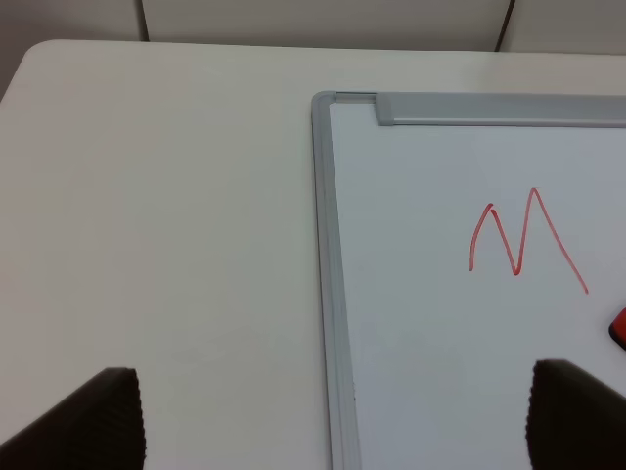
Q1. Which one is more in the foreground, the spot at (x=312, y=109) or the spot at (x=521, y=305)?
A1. spot at (x=521, y=305)

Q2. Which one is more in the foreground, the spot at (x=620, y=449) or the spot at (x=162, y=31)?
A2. spot at (x=620, y=449)

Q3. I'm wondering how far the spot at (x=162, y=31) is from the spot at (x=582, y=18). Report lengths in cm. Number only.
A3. 43.1

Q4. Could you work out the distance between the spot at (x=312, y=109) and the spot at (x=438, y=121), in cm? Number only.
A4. 11.7

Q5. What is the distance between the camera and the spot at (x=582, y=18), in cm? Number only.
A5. 61.5

